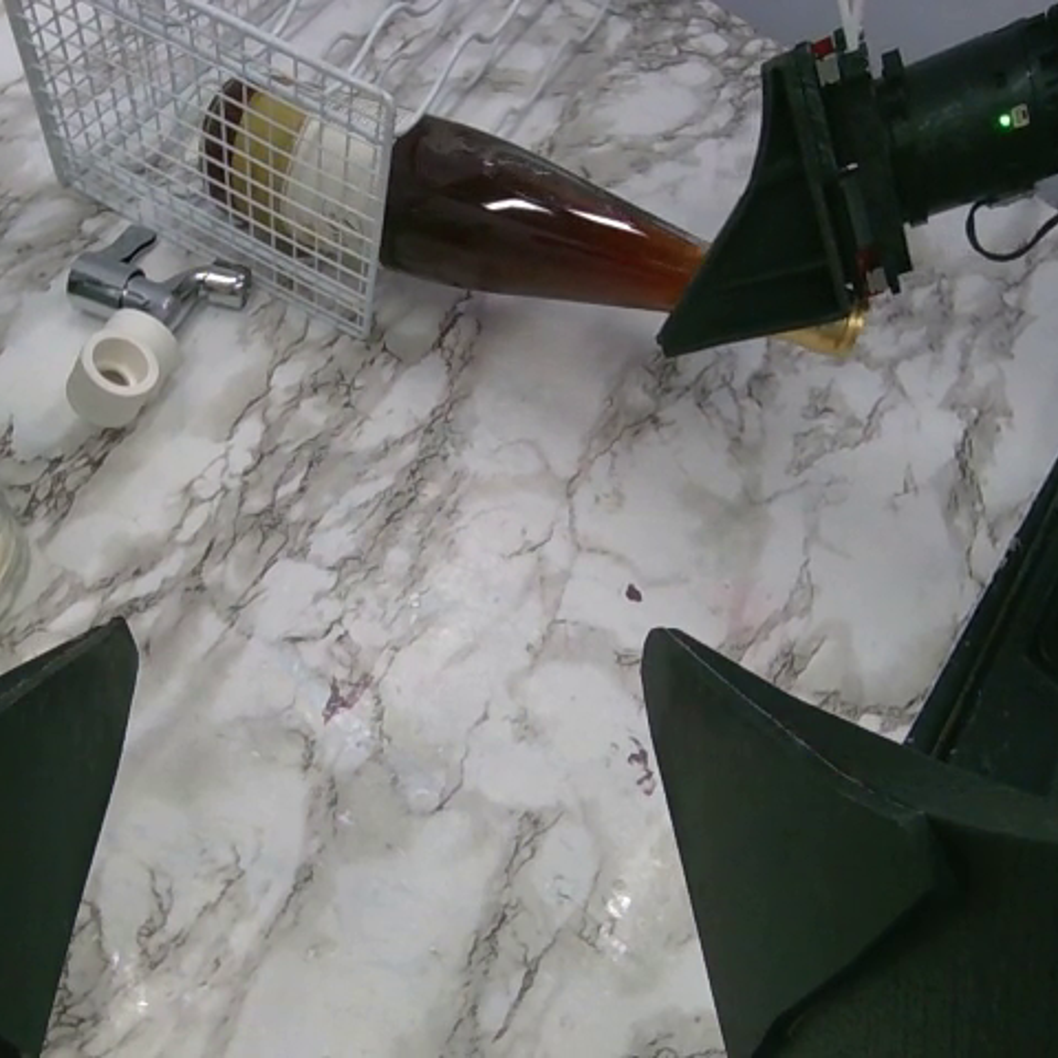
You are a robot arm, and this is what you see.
Q1. how wide would u say the white cap seen at [126, 358] is
Options: 60 millimetres | 36 millimetres | 100 millimetres
A1. 36 millimetres

Q2. I'd like the distance from the camera to the rack.
Options: 189 millimetres | 816 millimetres | 393 millimetres | 91 millimetres
A2. 393 millimetres

Q3. What's the distance to the wine bottle seen at [490, 219] from the camera position?
Options: 751 millimetres | 398 millimetres
A3. 398 millimetres

Q4. Tell me the distance from the camera to the white cap seen at [126, 358].
Options: 849 millimetres | 390 millimetres
A4. 390 millimetres

